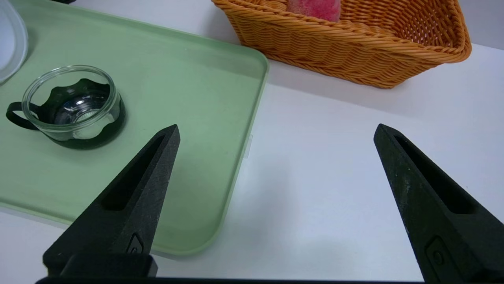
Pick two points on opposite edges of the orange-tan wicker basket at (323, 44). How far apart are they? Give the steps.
Actual span ≈ 26.1 cm
Opposite edges: (242, 44), (470, 44)
Apparent span = 470 - 242 = 228 px
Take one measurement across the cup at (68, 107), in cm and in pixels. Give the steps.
Actual span ≈ 7.9 cm
Opposite edges: (54, 141), (88, 65)
Apparent span = sqrt((88 - 54)^2 + (141 - 65)^2) = 83 px
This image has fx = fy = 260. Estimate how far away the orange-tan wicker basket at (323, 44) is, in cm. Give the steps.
Distance from the camera = focal length * actual span / apparent span = 260 * 26.1 / 228 = 29.8 cm
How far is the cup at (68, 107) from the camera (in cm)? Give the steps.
Distance from the camera = focal length * actual span / apparent span = 260 * 7.9 / 83 = 24.7 cm
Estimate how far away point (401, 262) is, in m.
0.232
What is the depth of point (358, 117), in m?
0.318
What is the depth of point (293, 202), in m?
0.253
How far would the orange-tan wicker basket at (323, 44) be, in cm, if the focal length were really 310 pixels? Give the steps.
Distance from the camera = focal length * actual span / apparent span = 310 * 26.1 / 228 = 35.5 cm
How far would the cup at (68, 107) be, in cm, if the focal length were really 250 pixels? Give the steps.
Distance from the camera = focal length * actual span / apparent span = 250 * 7.9 / 83 = 23.8 cm
